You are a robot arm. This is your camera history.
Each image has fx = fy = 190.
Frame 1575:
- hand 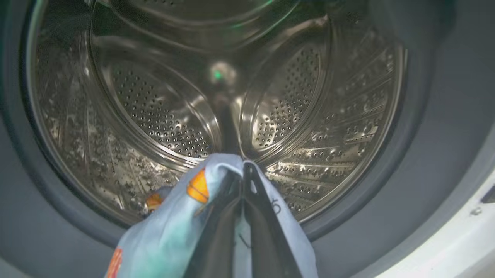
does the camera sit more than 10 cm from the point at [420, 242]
Yes
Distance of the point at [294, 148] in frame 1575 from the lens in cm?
Approx. 46.1 cm
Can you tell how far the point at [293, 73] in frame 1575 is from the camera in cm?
Approx. 40.5 cm
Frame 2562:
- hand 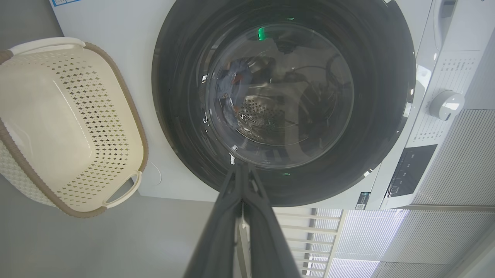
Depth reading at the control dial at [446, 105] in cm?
Approx. 31.1 cm
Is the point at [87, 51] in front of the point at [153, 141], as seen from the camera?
Yes
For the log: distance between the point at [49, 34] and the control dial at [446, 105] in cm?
Approx. 77.6 cm
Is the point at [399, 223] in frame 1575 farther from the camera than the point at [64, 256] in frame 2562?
No
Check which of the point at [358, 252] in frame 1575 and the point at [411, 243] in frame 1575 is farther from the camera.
The point at [358, 252] in frame 1575
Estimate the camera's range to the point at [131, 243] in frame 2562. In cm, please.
Approx. 58.4 cm
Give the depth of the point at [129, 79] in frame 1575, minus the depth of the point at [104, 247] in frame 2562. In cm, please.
-15.0 cm
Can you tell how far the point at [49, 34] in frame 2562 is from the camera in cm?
Approx. 37.5 cm
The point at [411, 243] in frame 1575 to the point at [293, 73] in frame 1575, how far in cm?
Approx. 33.9 cm
